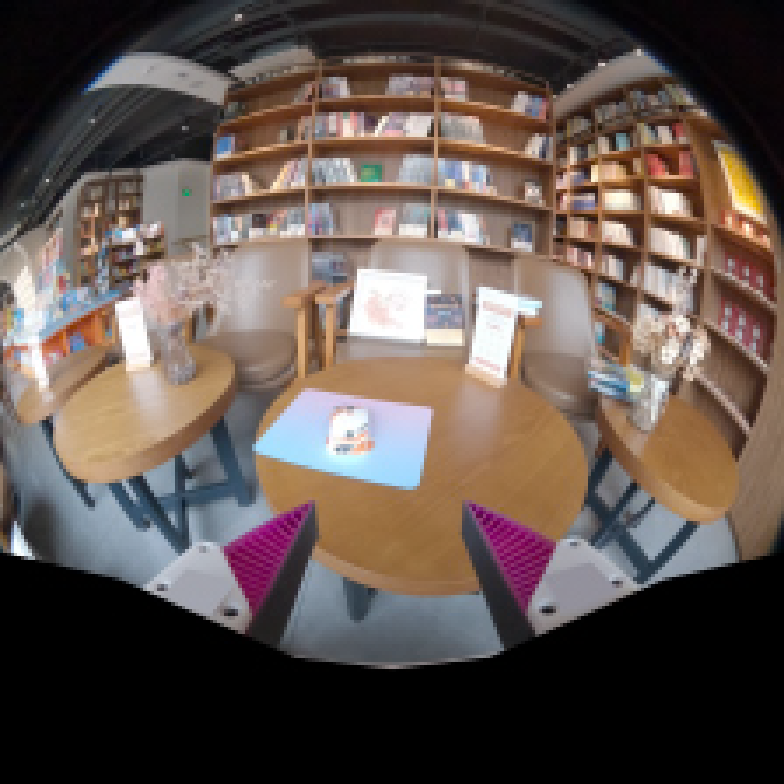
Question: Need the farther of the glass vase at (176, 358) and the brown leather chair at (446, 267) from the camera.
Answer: The brown leather chair.

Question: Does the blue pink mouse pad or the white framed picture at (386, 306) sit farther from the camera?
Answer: The white framed picture.

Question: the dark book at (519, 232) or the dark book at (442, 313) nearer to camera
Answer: The dark book at (442, 313).

